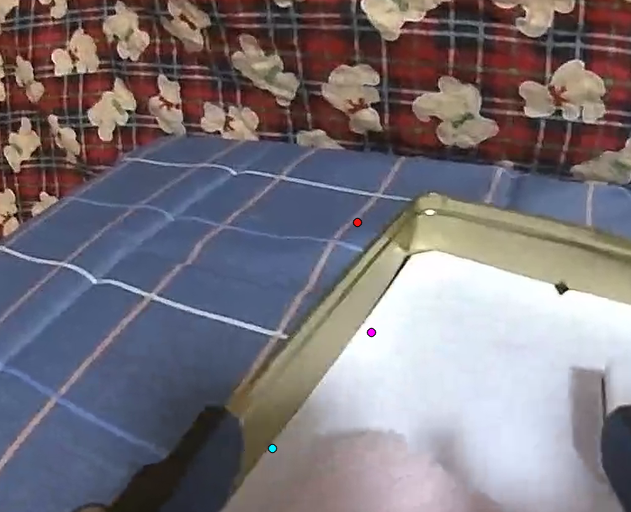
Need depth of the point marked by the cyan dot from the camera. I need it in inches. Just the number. 7.9
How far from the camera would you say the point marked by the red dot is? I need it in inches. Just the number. 14.9
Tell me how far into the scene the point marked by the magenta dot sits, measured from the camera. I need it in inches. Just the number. 10.4
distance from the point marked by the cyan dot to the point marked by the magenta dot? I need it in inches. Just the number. 3.5
